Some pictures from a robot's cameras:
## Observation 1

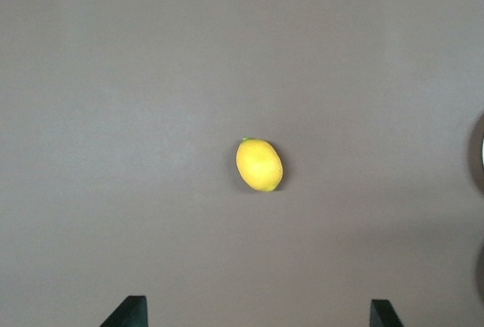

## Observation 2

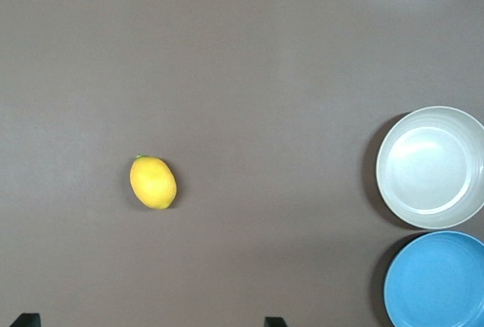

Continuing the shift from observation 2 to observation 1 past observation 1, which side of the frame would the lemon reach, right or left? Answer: Right.
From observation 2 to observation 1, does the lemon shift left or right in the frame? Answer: Right.
